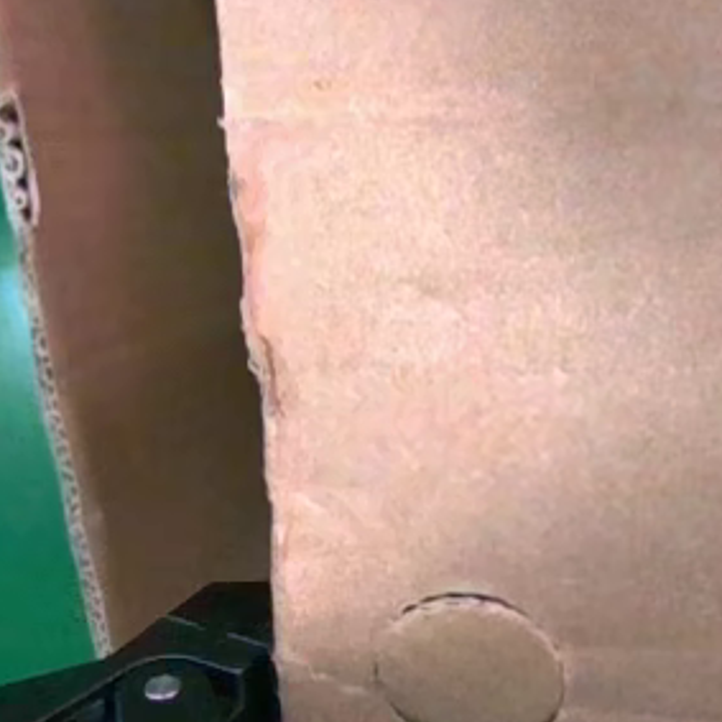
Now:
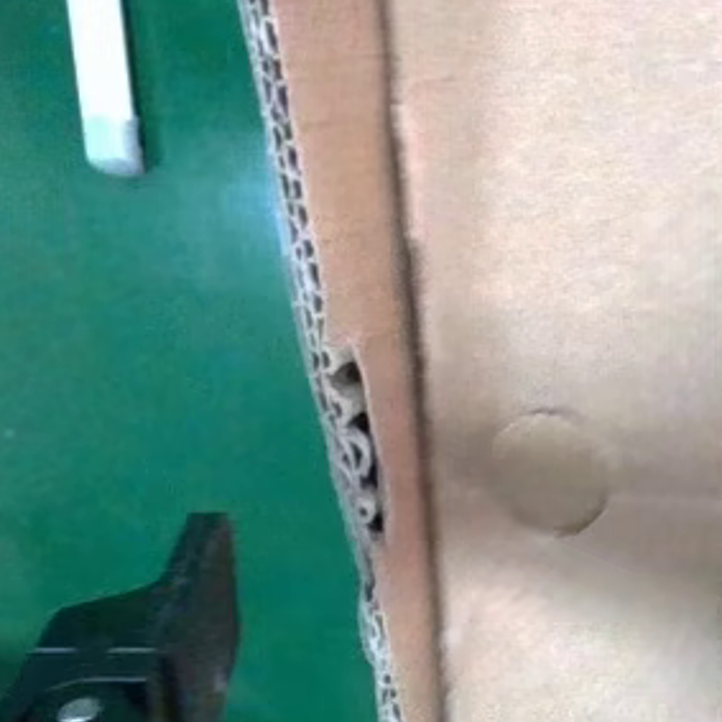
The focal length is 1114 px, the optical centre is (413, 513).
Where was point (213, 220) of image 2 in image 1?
out of view
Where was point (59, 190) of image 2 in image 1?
out of view
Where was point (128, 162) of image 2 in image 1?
out of view
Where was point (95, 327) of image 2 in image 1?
out of view
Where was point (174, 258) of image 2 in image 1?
out of view
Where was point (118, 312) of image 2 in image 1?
out of view
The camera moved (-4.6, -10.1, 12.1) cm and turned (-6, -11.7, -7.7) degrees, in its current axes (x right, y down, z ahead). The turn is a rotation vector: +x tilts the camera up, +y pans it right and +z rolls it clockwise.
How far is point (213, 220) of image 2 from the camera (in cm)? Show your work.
Match in image 1: out of view, so can't triangulate
Depth by eye: about 110.3 cm
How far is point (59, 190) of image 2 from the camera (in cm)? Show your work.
Match in image 1: out of view, so can't triangulate
Depth by eye: about 117.3 cm
